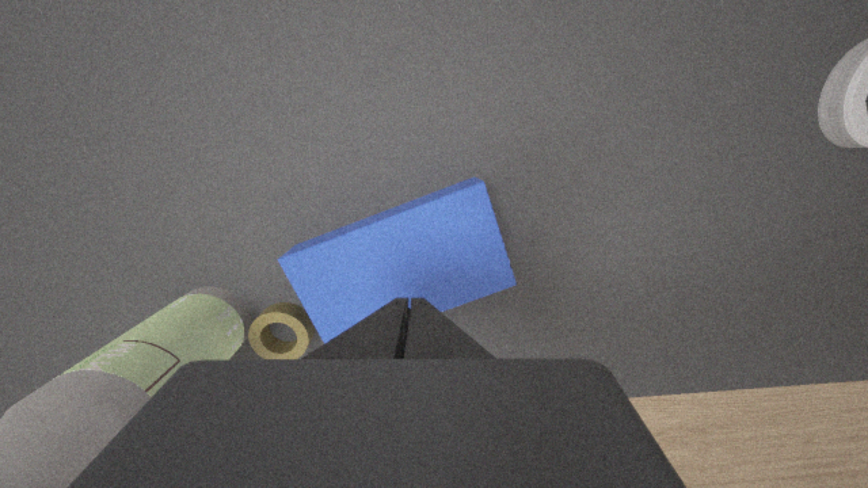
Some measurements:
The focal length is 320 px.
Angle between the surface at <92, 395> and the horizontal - 89°
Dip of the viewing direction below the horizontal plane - 73°
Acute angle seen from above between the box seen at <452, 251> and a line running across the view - 20°
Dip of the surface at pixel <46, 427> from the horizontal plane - 62°
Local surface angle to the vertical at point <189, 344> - 0°
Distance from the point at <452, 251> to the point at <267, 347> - 191 millimeters
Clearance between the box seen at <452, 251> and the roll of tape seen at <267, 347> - 19 millimeters
